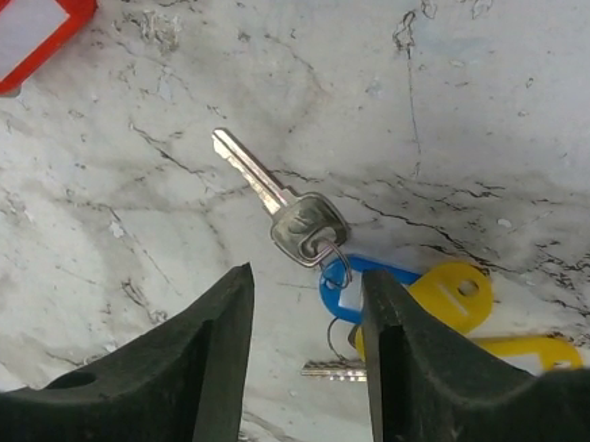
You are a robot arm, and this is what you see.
Which way the small red tag located at (48,2) moves to reach the blue tag located at (333,275), left or right in the image: right.
In image terms, the vertical direction the small red tag located at (48,2) must move to reach the blue tag located at (333,275) is down.
